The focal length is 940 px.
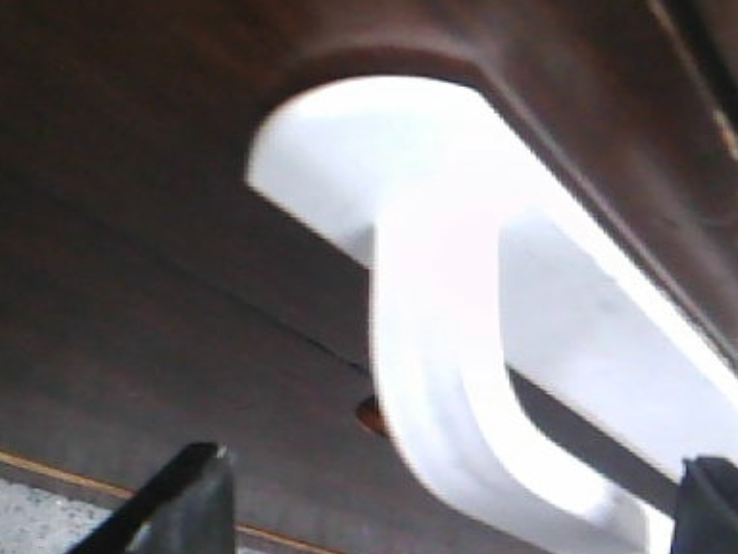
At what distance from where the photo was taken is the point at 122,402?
0.195 meters

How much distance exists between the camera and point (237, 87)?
10.3 cm

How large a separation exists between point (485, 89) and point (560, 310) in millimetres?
46

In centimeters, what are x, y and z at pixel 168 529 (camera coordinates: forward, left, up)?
(9.3, 1.9, -2.4)

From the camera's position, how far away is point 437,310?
0.108 meters

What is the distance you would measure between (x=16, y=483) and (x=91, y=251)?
13.2cm

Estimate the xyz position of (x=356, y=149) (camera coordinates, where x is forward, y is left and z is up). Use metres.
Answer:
(0.104, 0.001, 0.014)

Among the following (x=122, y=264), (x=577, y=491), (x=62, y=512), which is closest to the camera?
(x=577, y=491)

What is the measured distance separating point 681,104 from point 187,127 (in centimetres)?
5.6

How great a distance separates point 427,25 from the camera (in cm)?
9.2

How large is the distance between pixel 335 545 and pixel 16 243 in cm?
20.1

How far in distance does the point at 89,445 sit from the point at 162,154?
123 mm

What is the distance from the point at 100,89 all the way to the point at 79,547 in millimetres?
47

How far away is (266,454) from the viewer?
222mm

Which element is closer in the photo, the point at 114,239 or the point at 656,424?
the point at 114,239

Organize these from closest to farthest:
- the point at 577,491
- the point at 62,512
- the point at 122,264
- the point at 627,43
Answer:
the point at 627,43, the point at 577,491, the point at 122,264, the point at 62,512

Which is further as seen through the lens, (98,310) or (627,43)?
(98,310)

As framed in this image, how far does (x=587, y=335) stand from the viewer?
0.468 ft

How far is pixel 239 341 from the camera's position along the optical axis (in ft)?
0.537

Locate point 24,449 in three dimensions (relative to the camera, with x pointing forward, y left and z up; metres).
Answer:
(0.227, 0.077, -0.039)

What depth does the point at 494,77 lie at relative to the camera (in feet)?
0.322

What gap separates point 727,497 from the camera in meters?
0.098

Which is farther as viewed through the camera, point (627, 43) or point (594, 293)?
point (594, 293)
